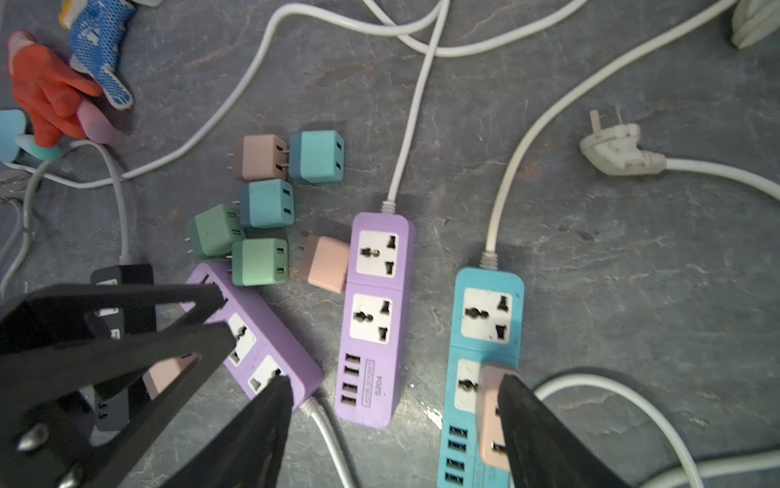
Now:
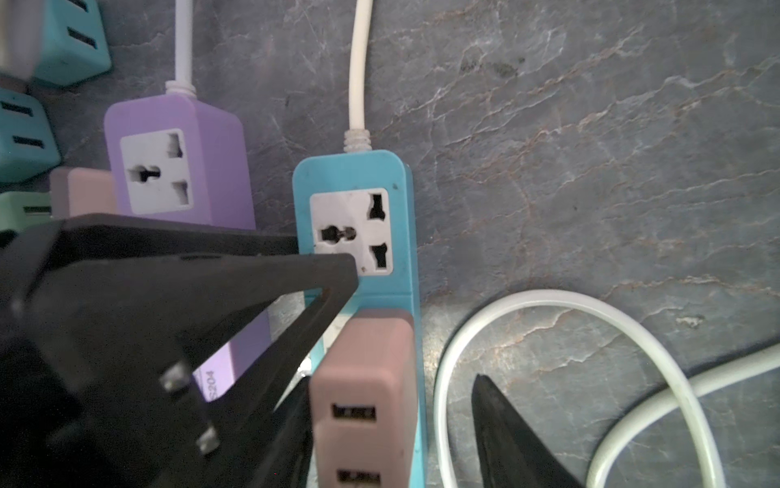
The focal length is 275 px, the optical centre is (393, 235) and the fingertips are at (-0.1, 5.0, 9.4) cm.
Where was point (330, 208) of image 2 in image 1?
[475, 297]
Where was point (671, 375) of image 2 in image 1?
[683, 457]
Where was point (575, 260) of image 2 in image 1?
[620, 361]
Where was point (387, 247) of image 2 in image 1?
[507, 328]
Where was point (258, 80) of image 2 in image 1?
[430, 206]
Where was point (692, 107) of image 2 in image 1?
[704, 284]
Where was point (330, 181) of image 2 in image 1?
[479, 283]
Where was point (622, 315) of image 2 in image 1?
[651, 406]
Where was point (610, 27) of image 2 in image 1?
[653, 227]
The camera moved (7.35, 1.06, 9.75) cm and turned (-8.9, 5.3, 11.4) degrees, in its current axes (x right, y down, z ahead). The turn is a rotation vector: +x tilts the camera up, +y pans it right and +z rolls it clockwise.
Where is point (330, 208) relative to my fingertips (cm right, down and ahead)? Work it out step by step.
In image 1: (475, 297)
Lens distortion: small
Without the rotation = (475, 297) rotated by (8.9, -5.3, -11.4) degrees = (453, 238)
Parallax in x = 453 − 330 = 123 px
Pixels from centre = 453 − 393 = 60 px
Depth = (focal length × move right − pixels from centre × move ahead) ÷ parallax = (275 × 7.35 − 60 × 9.75) ÷ 123 = (2021.25 − 585) ÷ 123 = 1436.25 ÷ 123 = 11.7 cm
Right of the camera = (x − centre x) × depth ÷ focal length = (330 − 393) × 11.7 ÷ 275 = -2.7 cm
Down from the camera = (y − centre y) × depth ÷ focal length = (208 − 235) × 11.7 ÷ 275 = -1.1 cm
Offset = (right, down, depth) − fingertips = (-2.7, -1.1, 11.7) − (-0.1, 5.0, 9.4) = (-2.6, -6.1, 2.3) cm
Between the fingers? no
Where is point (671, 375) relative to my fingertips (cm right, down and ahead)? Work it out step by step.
In image 1: (683, 457)
Lens distortion: small, but non-square pixels can throw off triangulation
Depth ≈ 12.0 cm
Right of the camera ≈ 12.2 cm
Down from the camera ≈ 5.8 cm
Offset = (right, down, depth) − fingertips = (12.2, 5.8, 12.0) − (-0.1, 5.0, 9.4) = (12.3, 0.8, 2.6) cm
Between the fingers? no
